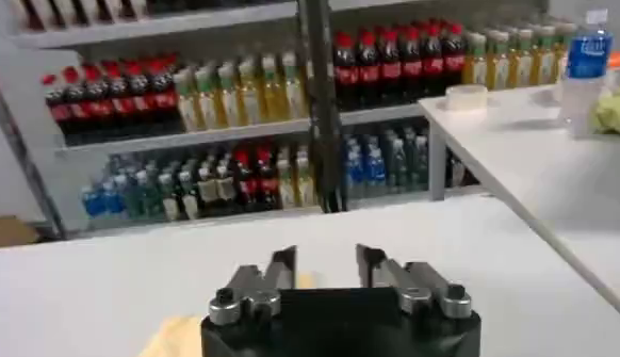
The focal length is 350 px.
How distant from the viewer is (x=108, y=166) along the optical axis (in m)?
1.469

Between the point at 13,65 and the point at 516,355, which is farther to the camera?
the point at 13,65

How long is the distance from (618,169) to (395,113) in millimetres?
715

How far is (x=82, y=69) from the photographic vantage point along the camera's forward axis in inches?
49.86

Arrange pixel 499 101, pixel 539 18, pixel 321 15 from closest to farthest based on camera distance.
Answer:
pixel 499 101 → pixel 321 15 → pixel 539 18

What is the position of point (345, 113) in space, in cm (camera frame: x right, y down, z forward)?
(11.7, -21.1, 115.1)

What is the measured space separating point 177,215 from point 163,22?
2.166ft

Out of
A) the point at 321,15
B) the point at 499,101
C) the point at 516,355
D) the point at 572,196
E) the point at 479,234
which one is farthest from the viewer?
the point at 321,15

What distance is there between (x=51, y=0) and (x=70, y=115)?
348 millimetres

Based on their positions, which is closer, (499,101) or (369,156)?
(499,101)

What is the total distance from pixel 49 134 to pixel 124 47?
477mm

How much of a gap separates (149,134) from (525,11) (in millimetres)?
1512

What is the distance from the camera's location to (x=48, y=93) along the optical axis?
118.3cm

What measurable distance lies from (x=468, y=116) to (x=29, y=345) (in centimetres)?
86.1

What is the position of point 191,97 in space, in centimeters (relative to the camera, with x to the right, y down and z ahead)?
(-39.4, -26.8, 118.6)

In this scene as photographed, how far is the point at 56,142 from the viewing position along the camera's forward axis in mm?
1249

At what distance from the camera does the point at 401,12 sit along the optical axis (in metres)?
1.341

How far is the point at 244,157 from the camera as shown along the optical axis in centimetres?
127.5

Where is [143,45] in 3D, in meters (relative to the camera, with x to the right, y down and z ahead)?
(-0.652, -0.520, 1.399)

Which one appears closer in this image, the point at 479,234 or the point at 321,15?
the point at 479,234

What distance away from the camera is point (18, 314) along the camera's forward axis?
1.240 feet

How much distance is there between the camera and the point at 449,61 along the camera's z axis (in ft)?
3.753

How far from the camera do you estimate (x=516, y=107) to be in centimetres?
84.4
